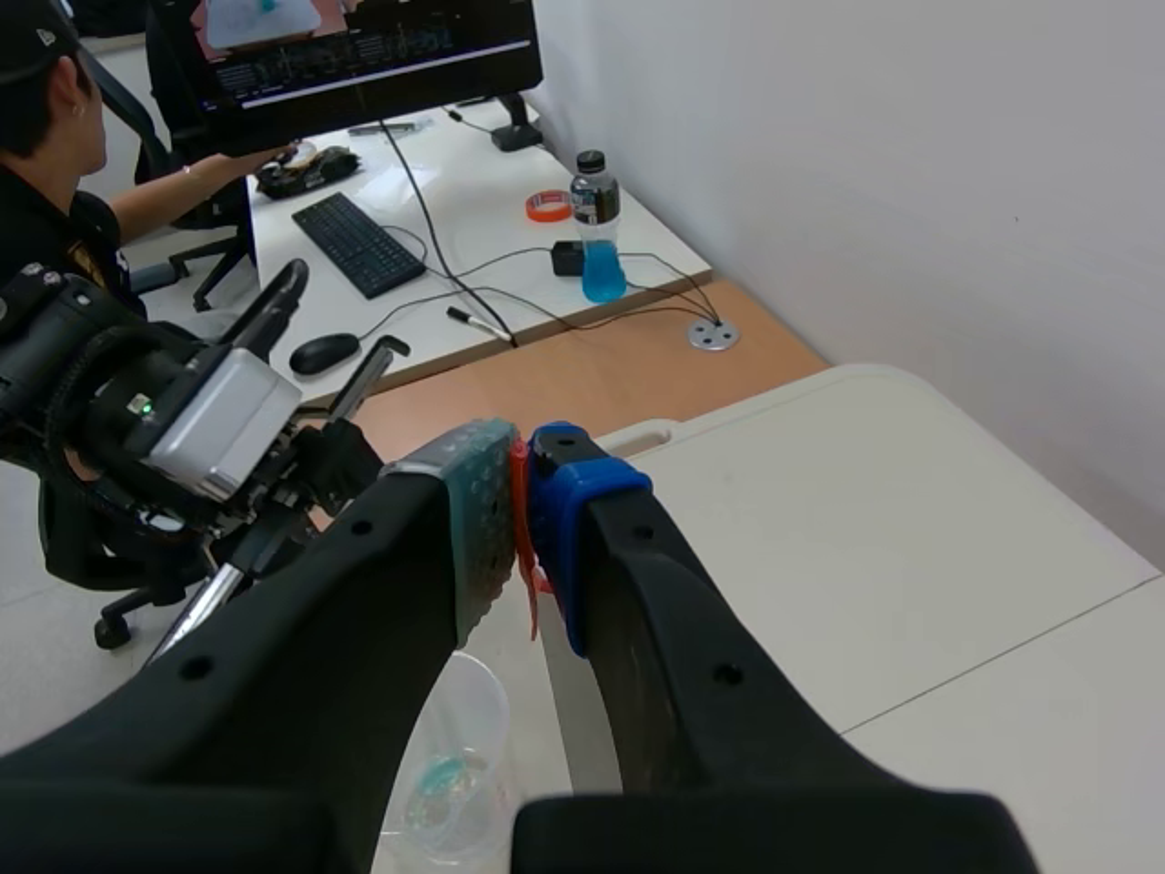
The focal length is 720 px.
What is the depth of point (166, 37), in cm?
112.2
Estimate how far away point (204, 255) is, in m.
2.660
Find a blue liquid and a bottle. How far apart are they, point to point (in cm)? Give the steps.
Blue liquid: at (605, 281), depth ≈ 109.6 cm
Bottle: at (596, 201), depth ≈ 98.8 cm
Offset across the image ≈ 9.0 cm
Depth offset = 109.6 - 98.8 = 10.8 cm
Distance = sqrt(offset across the image^2 + depth offset^2) = sqrt(9.0^2 + 10.8^2) = 14.1 cm
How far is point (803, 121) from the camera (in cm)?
83.7
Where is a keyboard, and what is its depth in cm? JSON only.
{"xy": [377, 264], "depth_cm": 122.6}
